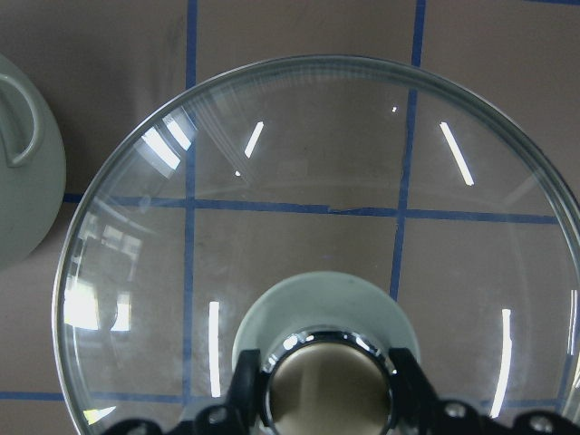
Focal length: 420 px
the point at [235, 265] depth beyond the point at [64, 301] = 0.243 metres
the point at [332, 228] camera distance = 0.462 metres
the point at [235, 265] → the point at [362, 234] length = 0.145 metres
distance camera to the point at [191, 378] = 0.428 metres
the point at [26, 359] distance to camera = 0.480 metres
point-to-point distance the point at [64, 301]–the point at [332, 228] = 0.307 metres
